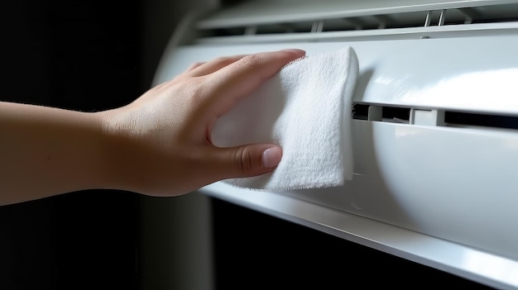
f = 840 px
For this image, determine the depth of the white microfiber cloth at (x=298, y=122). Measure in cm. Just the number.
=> 63.2
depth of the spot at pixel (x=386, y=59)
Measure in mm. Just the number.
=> 630
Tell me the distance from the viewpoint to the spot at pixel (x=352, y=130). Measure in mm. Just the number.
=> 627
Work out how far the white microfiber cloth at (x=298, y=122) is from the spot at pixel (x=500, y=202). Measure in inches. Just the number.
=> 6.3
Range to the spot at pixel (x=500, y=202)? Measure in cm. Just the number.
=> 55.6
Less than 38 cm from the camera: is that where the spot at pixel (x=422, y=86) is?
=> No.
